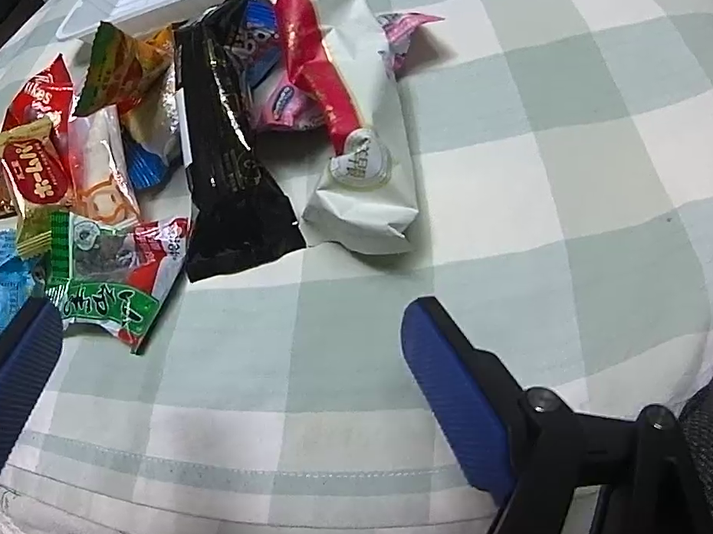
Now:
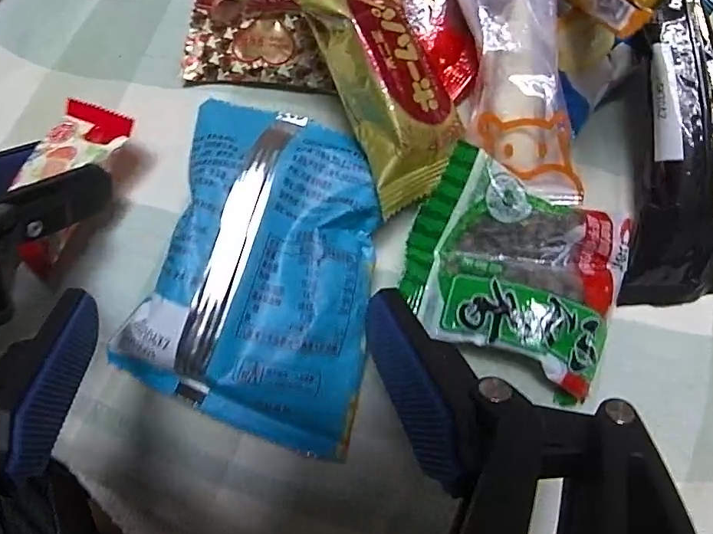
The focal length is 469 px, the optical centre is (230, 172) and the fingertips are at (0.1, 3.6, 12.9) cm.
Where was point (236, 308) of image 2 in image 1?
out of view
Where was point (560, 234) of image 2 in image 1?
[123, 246]
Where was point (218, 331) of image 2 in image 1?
out of view
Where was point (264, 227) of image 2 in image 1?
out of view
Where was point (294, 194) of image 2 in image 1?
out of view
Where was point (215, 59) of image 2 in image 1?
out of view
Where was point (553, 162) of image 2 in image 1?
[120, 204]
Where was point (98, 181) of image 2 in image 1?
out of view
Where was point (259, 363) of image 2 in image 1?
out of view
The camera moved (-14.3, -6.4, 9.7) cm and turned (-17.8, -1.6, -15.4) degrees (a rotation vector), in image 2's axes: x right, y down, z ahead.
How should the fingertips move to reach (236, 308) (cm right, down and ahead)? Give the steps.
Match in image 1: out of view, so can't triangulate
Depth ≈ 13.0 cm
Right of the camera = (x − centre x) × depth / focal length = (236 − 230) × 13.0 / 469 = 0.2 cm
Down from the camera = (y − centre y) × depth / focal length = (308 − 172) × 13.0 / 469 = 3.8 cm
Offset = (right, down, depth) − fingertips = (0.2, 3.8, 13.0) − (0.1, 3.6, 12.9) = (0.1, 0.2, 0.1) cm
Between the fingers? yes
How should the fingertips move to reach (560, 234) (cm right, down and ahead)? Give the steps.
Match in image 1: (123, 246)
Lens distortion: too large to triangulate
Depth ≈ 11.0 cm
Right of the camera ≈ 9.5 cm
Down from the camera ≈ 1.8 cm
Offset = (right, down, depth) − fingertips = (9.5, 1.8, 11.0) − (0.1, 3.6, 12.9) = (9.4, -1.8, -1.9) cm
Between the fingers? no
